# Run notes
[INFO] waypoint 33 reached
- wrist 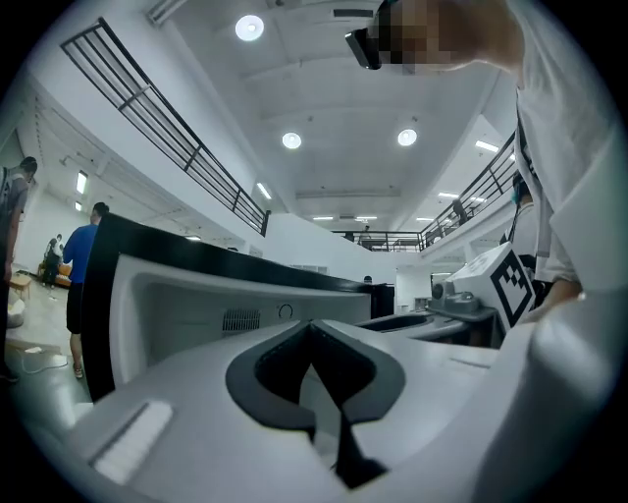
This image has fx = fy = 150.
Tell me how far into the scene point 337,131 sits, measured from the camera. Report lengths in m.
It's roughly 4.05 meters from the lens.

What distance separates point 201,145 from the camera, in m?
It's roughly 2.33 meters from the lens.

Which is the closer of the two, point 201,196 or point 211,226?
Point 201,196 is in front.

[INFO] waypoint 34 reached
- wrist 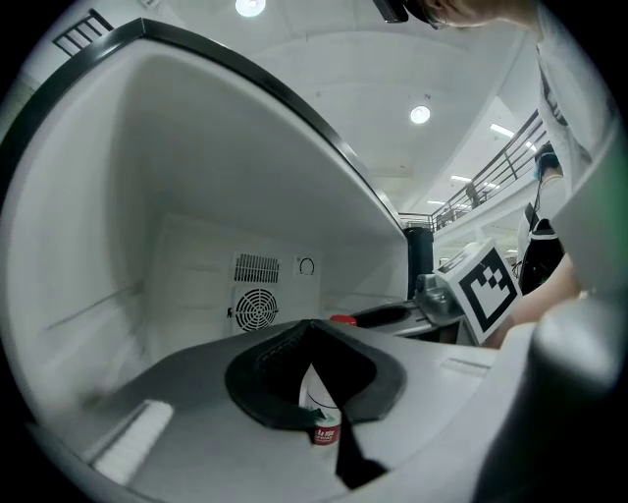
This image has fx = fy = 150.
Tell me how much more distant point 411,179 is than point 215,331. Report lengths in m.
Point 411,179 sits 5.59 meters further back.

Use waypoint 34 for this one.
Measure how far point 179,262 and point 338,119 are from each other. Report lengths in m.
5.76 meters or so.

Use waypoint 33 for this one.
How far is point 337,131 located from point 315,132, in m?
About 0.71 meters.

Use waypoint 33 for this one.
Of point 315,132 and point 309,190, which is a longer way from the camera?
Probably point 309,190.

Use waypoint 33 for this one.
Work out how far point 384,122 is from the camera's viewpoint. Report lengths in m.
Its depth is about 3.45 meters.

